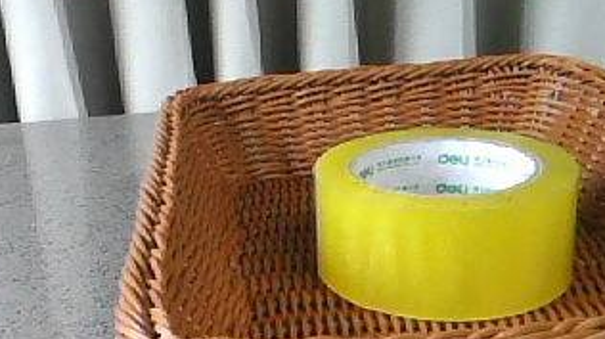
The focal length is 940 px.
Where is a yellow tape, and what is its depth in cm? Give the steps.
Location: (447, 225)
Edge pixels: (318, 224), (573, 224)
Apparent span = 573 - 318 = 255 px
Physical span ~ 10.5 cm
Distance from the camera = focal length * physical span / apparent span = 940 * 10.5 / 255 = 38.7 cm
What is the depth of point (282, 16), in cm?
78.5
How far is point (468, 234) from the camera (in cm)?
36.2
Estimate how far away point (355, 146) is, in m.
0.438
